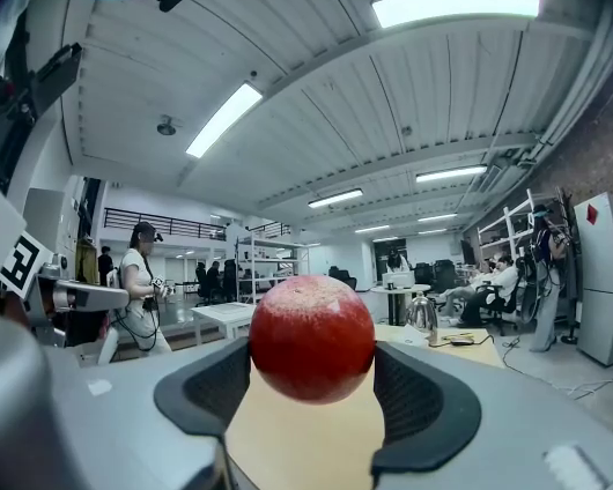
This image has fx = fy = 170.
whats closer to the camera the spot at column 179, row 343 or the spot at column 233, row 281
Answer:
The spot at column 179, row 343.
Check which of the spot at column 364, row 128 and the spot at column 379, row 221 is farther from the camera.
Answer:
The spot at column 379, row 221.
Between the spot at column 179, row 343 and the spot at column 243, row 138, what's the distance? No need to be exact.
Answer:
3.0 metres.
